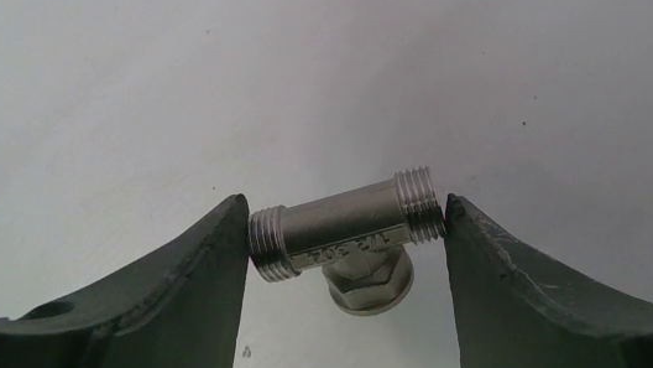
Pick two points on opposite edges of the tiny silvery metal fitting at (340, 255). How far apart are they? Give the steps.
True span ~ 4.9 cm
Opposite edges: (263, 277), (444, 227)
Apparent span = sqrt((444 - 263)**2 + (277 - 227)**2) = 188 px
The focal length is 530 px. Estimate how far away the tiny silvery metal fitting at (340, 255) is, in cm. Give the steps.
Distance = focal length * true span / apparent span = 530 * 4.9 / 188 = 13.8 cm
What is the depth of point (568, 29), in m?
0.179
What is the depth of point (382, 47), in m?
0.198
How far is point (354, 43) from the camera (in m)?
0.202
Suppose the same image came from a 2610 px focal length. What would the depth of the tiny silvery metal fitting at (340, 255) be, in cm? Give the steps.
Distance = focal length * true span / apparent span = 2610 * 4.9 / 188 = 68.0 cm
